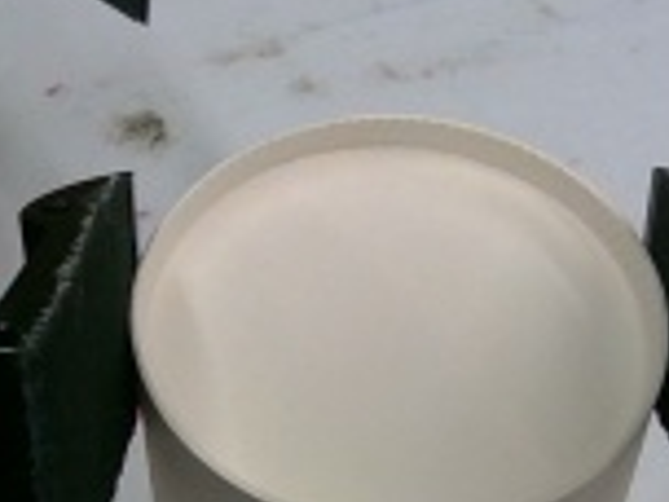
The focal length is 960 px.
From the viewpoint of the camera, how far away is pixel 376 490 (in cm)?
8.2

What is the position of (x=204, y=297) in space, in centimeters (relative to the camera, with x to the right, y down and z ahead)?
(-1.3, 0.5, 9.7)

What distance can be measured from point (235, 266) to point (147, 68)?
1.155ft

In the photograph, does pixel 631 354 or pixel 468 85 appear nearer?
pixel 631 354

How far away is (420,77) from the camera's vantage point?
0.428 m

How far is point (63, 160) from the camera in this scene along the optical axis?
38.1cm

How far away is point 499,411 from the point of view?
0.087 meters

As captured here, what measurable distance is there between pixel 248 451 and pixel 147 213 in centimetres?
28.0

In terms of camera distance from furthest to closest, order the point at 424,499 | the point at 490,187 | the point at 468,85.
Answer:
the point at 468,85, the point at 490,187, the point at 424,499

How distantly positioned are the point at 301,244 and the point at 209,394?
20mm

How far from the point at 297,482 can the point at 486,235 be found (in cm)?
3.3

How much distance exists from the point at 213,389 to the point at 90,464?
13mm

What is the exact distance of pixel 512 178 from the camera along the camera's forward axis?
103 millimetres

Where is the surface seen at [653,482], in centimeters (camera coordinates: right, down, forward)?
(9.0, 6.5, 26.9)

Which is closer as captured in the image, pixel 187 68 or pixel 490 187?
pixel 490 187

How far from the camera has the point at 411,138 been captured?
0.107 meters

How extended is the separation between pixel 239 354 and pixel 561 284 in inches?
1.29

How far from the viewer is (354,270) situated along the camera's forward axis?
0.322 ft

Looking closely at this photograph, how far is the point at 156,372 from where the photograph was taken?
0.298ft

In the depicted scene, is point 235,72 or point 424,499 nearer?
point 424,499

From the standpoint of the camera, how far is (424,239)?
100 mm

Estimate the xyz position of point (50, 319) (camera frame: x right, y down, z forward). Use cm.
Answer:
(-2.3, 0.6, 7.7)

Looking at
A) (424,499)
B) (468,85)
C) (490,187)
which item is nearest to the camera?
(424,499)
